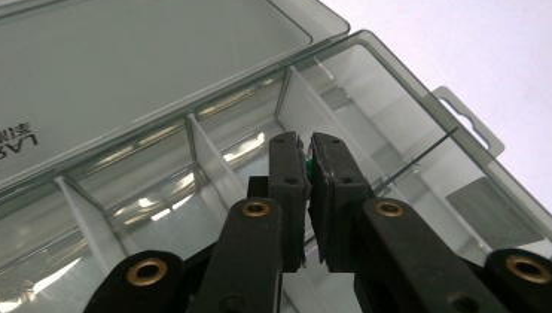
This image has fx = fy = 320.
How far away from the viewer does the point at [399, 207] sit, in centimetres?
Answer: 7.1 centimeters.
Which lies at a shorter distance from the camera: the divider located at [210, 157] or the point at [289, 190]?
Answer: The point at [289, 190].
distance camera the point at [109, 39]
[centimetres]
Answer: 17.2 centimeters.
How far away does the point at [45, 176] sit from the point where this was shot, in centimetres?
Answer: 10.8 centimeters.
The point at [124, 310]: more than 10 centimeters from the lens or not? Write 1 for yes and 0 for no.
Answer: 0
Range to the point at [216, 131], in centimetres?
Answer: 16.6 centimeters.
